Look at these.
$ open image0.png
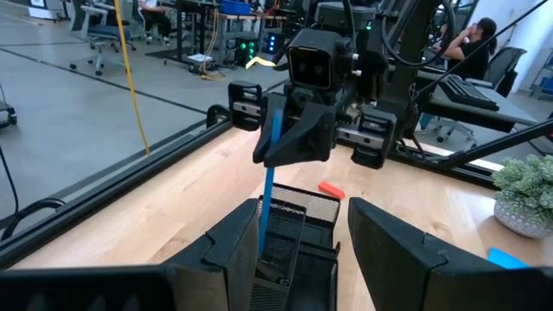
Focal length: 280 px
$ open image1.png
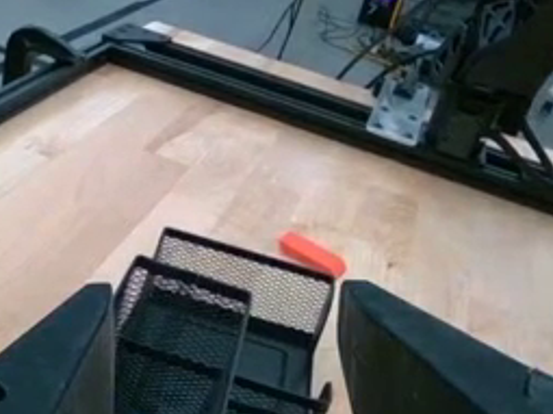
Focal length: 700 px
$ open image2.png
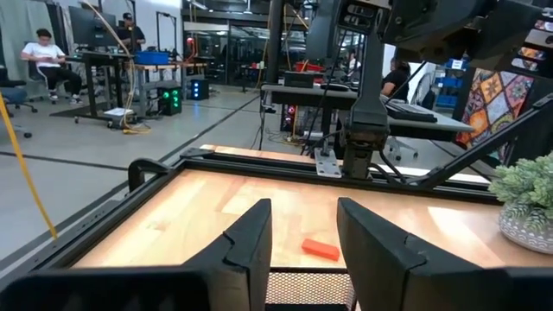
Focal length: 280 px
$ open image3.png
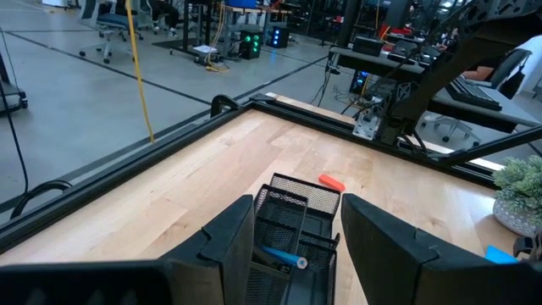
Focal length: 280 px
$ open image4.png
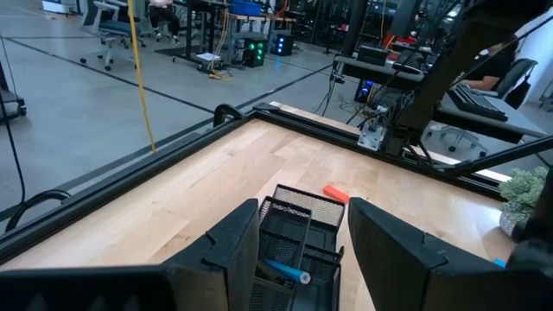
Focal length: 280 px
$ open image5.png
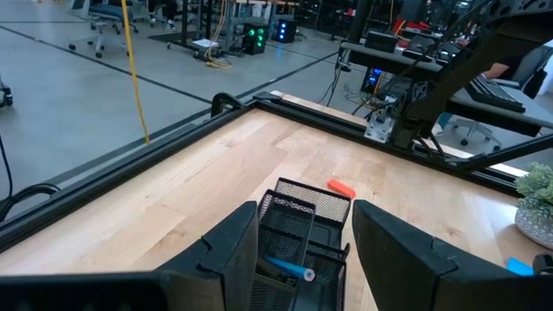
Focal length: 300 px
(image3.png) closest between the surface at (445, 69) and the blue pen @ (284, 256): the blue pen @ (284, 256)
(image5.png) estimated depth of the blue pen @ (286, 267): 0.22m
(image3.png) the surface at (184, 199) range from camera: 0.40m
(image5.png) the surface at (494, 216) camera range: 0.52m
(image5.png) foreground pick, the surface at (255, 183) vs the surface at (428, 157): the surface at (255, 183)
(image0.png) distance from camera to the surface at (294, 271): 0.34m
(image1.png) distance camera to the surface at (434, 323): 0.09m
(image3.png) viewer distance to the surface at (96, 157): 1.79m
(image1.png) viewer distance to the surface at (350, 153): 0.69m
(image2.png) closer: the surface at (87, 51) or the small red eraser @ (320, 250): the small red eraser @ (320, 250)
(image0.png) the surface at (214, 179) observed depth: 0.49m
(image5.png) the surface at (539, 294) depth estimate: 0.04m
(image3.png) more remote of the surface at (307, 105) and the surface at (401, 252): the surface at (307, 105)
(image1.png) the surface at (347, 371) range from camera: 0.11m
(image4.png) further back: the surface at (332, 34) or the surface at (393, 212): the surface at (332, 34)
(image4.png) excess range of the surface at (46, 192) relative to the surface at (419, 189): 0.57m
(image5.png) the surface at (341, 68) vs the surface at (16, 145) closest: the surface at (341, 68)
